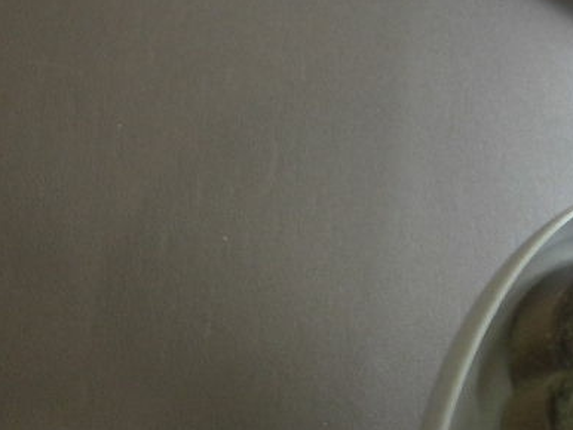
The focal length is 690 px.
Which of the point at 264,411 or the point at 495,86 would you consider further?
the point at 495,86

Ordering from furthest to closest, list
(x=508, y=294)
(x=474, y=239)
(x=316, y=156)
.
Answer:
(x=474, y=239), (x=316, y=156), (x=508, y=294)

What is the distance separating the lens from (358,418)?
0.752 feet

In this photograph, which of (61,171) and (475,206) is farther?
(475,206)

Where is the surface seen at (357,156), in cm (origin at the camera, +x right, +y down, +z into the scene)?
(2.5, -2.1, 24.2)

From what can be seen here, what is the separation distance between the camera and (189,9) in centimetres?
22.0

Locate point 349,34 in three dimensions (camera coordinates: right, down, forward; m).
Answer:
(0.023, -0.065, 0.247)

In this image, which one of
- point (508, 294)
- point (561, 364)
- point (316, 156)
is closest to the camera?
point (561, 364)

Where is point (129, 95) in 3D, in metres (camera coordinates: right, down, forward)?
(-0.046, -0.035, 0.208)

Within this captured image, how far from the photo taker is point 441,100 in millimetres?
264

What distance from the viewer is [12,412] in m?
0.18

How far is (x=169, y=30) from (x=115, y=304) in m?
0.09

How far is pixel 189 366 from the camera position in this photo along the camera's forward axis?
20.6 centimetres

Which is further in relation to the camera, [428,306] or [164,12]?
[428,306]

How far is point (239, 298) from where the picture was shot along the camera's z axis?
21.5 cm

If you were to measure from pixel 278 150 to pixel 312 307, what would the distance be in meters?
0.05

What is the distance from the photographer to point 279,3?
9.28 inches

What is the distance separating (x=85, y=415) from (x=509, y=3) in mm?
230

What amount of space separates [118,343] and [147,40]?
3.53 inches

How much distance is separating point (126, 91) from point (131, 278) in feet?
0.18

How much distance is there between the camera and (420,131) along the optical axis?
257 mm

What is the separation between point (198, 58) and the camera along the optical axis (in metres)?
0.22

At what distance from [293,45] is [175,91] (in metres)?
0.05
